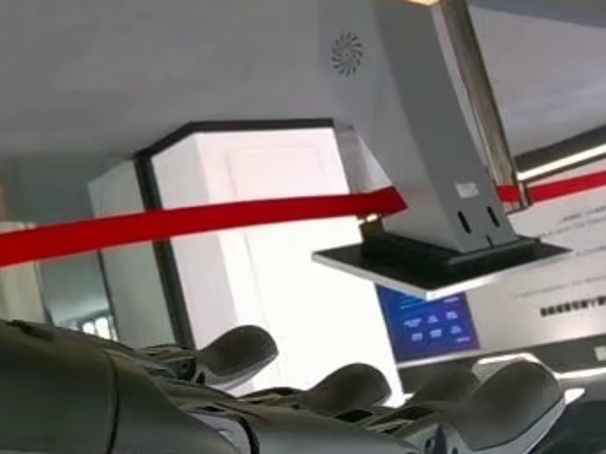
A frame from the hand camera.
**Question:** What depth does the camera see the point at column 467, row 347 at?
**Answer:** 907 cm

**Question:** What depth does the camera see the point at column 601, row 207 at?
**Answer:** 796 cm

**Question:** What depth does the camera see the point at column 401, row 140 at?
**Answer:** 153 cm

